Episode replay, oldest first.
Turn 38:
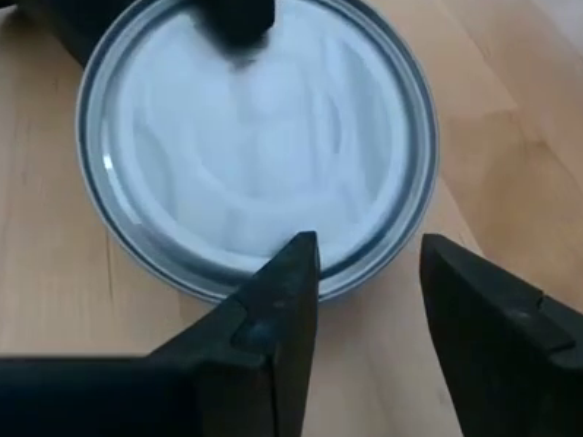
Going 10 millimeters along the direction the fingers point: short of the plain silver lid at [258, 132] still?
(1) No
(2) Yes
2
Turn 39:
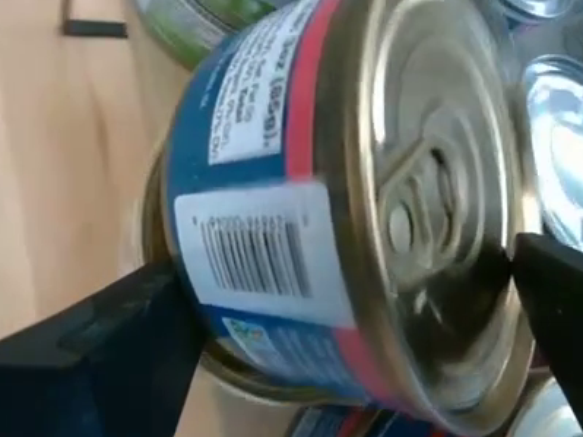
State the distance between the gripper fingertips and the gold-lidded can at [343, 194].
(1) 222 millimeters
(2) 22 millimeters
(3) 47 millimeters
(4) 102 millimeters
3
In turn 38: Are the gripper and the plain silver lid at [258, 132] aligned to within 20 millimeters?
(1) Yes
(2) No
2
